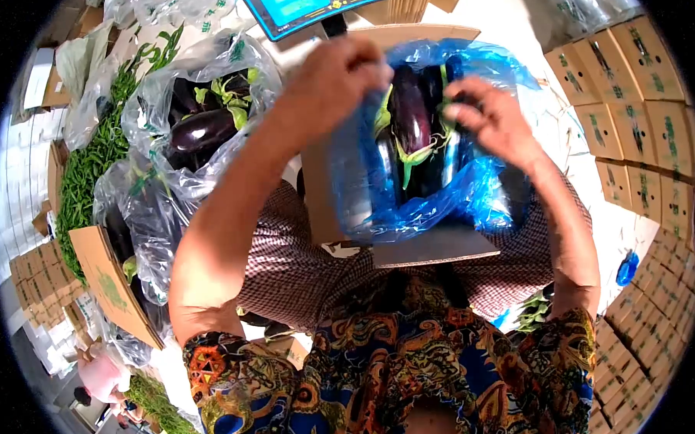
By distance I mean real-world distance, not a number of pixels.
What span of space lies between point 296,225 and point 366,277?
0.515ft

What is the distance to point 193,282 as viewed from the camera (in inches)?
7.21

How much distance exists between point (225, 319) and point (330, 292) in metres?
0.210

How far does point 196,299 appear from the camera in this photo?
0.189 m

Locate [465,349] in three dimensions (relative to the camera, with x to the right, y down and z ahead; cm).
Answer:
(13.8, 15.5, 22.0)

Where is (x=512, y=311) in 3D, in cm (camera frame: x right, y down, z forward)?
(66.9, 38.5, 73.4)

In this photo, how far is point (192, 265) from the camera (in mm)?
181

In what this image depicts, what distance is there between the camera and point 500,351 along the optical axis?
0.674ft

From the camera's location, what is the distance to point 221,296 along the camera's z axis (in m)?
0.211

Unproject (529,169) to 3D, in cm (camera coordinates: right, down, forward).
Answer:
(20.2, -5.3, 20.2)

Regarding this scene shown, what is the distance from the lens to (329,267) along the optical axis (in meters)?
0.389

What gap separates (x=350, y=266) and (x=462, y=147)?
0.282 m

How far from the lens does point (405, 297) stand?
0.360 m

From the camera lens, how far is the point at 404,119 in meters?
0.343

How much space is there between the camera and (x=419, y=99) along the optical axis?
327 millimetres
